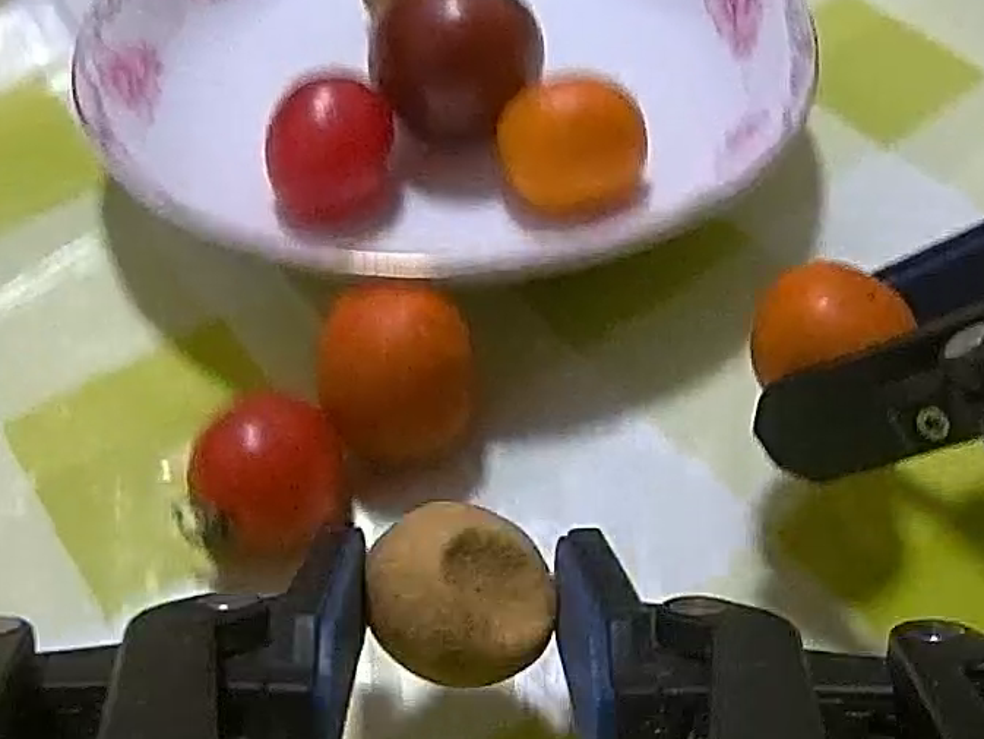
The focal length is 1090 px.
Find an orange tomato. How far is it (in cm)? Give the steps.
Position in the image: (395, 373)
Opposite edges: (316, 383), (477, 383)
Apparent span = 477 - 316 = 161 px
Physical span ~ 3.0 cm
Depth = focal length * physical span / apparent span = 1090 * 3.0 / 161 = 20.3 cm
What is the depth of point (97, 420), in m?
0.219
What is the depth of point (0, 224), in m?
0.259
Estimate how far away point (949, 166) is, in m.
0.273
